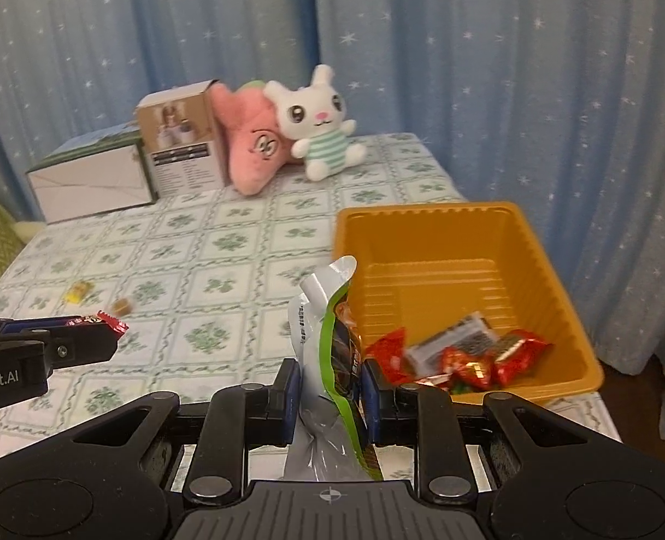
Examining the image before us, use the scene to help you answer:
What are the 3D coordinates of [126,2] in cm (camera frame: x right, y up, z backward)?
(-53.2, 69.5, -79.5)

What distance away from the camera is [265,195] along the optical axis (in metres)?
0.684

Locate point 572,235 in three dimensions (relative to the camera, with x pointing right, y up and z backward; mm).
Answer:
(669, 97, -999)

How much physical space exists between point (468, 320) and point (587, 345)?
12.6cm

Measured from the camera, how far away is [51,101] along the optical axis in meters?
0.997

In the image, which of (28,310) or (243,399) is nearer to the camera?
(243,399)

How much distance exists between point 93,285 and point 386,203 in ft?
1.508

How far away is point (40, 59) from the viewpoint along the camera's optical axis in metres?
0.905

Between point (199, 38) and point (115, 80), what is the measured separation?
27.9 centimetres

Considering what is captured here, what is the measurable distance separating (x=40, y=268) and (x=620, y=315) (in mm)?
1505

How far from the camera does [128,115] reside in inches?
38.35

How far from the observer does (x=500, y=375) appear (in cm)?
31.5

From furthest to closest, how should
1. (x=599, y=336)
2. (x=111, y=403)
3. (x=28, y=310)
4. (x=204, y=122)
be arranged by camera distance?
(x=599, y=336), (x=204, y=122), (x=28, y=310), (x=111, y=403)

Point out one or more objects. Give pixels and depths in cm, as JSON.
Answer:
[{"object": "tall silver-and-green foil snack pouch", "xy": [325, 330], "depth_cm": 12.7}, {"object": "orange ribbed plastic tray", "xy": [533, 245], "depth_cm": 39.2}, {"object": "white rabbit plush toy", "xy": [317, 131], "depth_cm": 66.1}]

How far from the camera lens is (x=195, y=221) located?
0.644 metres

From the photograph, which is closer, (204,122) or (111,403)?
(111,403)

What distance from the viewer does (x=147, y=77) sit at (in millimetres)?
935

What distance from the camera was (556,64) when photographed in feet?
2.338
